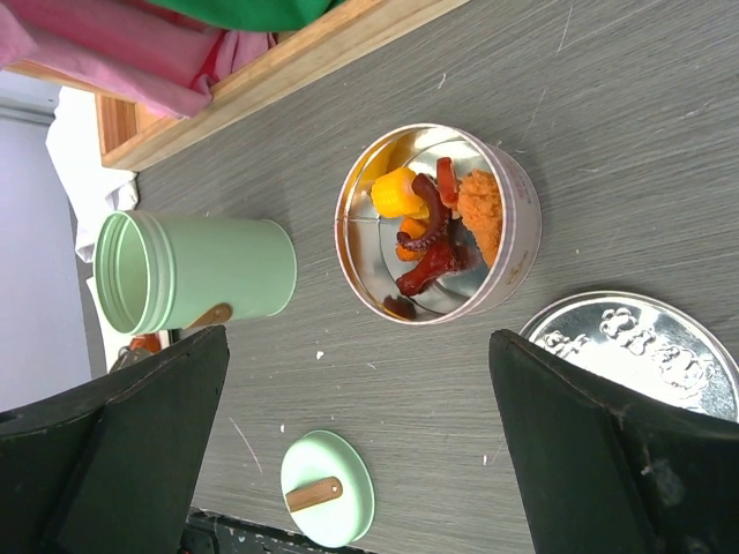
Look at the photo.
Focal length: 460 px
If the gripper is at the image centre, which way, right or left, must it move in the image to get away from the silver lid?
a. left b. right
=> a
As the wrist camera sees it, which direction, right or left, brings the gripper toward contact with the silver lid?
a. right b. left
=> a
